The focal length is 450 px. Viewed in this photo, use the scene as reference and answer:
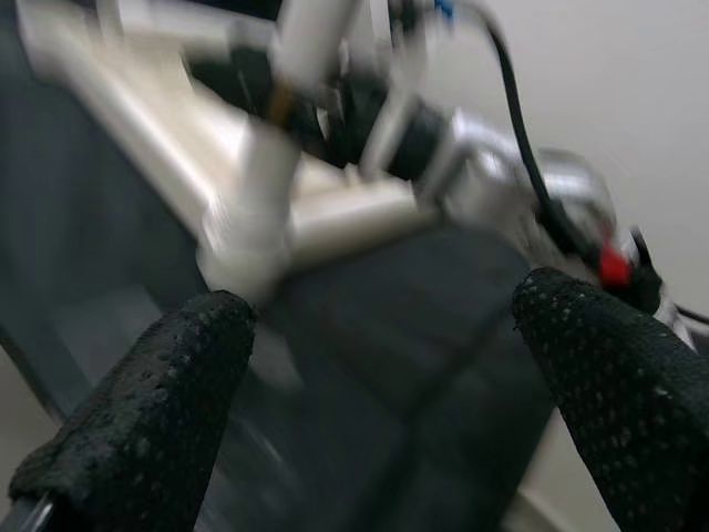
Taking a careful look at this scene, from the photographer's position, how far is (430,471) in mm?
291

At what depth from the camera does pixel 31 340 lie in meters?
0.270

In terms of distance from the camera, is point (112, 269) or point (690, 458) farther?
point (112, 269)

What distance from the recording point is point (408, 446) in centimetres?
30.0

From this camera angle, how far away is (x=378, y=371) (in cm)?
34.1

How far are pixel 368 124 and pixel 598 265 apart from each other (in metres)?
0.154

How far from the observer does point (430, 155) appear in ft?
0.831

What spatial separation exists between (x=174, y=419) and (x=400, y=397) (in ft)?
0.927

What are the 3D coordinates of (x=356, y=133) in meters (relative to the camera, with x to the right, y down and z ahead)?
(-0.001, -0.074, 0.254)

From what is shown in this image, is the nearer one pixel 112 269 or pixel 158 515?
pixel 158 515

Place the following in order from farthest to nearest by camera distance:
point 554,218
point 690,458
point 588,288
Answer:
point 554,218 > point 588,288 > point 690,458

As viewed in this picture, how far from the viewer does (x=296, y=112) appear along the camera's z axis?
0.255 meters

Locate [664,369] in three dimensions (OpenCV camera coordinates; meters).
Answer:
(0.044, 0.015, 0.064)

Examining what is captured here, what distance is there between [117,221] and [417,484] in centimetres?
30.3

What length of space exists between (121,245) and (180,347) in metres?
0.321

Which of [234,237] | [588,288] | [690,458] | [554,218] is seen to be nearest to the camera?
[690,458]

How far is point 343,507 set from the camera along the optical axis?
0.253 m

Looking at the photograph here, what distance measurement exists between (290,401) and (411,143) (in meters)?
0.178

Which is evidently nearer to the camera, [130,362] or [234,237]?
[130,362]

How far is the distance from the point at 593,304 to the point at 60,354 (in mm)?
293

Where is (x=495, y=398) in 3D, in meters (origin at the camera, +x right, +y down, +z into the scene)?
(0.111, 0.108, 0.362)

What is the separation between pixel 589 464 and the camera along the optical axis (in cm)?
7.5

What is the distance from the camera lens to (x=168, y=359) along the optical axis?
6.7 centimetres
